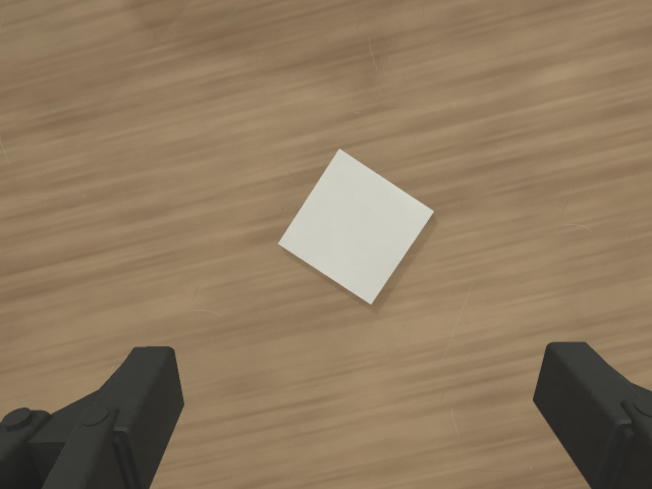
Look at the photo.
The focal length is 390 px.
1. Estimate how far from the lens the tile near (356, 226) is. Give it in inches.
8.2 in.
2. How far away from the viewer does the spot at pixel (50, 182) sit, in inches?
8.5 in.
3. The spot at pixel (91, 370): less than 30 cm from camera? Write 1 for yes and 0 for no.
1
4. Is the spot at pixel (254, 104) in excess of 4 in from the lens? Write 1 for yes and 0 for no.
1
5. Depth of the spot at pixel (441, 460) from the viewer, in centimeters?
22.2 cm.
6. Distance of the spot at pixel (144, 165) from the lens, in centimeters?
21.3 cm.
